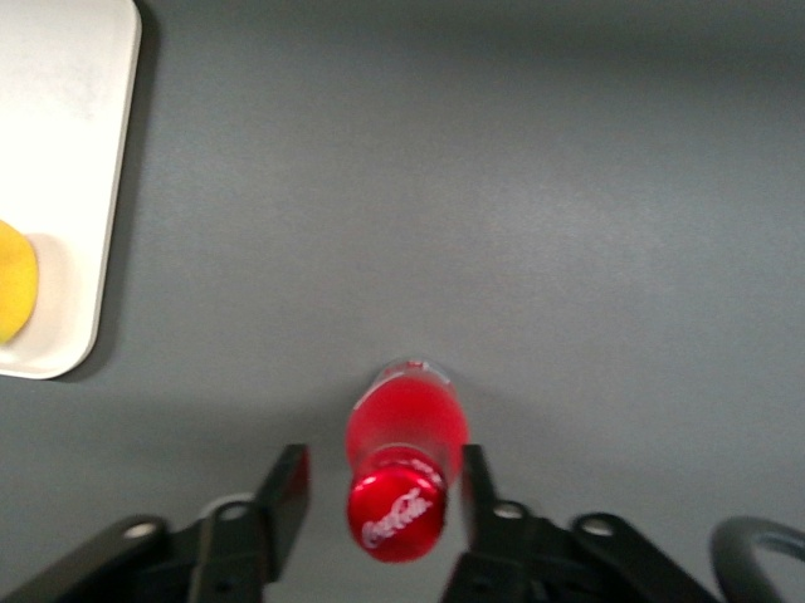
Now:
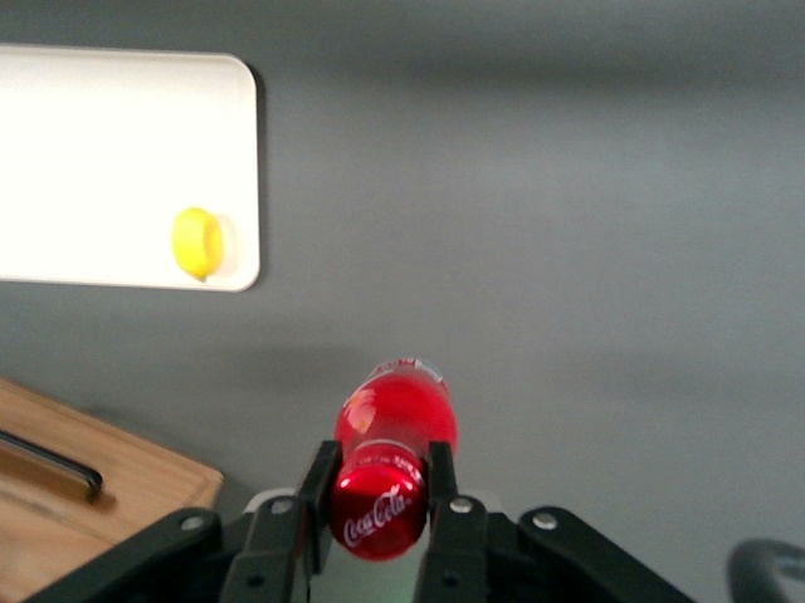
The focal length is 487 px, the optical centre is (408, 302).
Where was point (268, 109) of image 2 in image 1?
[160, 70]
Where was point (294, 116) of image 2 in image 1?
[203, 84]
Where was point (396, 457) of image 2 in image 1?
moved
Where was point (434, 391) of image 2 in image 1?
moved
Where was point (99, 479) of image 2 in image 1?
out of view
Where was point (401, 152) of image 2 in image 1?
[380, 159]
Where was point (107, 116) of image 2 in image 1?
out of view
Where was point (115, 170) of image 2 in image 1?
out of view
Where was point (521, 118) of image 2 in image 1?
[591, 122]
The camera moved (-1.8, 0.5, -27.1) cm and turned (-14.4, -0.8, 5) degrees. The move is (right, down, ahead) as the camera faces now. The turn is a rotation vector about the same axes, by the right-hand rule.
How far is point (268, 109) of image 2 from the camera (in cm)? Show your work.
Match in image 1: (160, 70)
Lens distortion: small
With the camera's turn undone = (160, 70) rotated by (14.4, 0.8, -5) degrees = (100, -74)
Parallax in y = -74 - 109 = -183 px
Pixels from centre = -74 - 302 = -376 px
Depth = (focal length · move down - pixels from centre · move ahead) / parallax = (487 · 0.5 - (-376) · (-27.1)) / (-183) = (243.5 - 10189.6) / (-183) = -9946.1 / (-183) = 54.4 cm
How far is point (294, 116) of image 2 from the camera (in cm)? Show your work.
Match in image 1: (203, 84)
Lens distortion: small
With the camera's turn undone = (203, 84) rotated by (14.4, 0.8, -5) degrees = (152, -60)
Parallax in y = -60 - 116 = -176 px
Pixels from centre = -60 - 302 = -362 px
Depth = (focal length · move down - pixels from centre · move ahead) / parallax = (487 · 0.5 - (-362) · (-27.1)) / (-176) = (243.5 - 9810.2) / (-176) = -9566.7 / (-176) = 54.4 cm
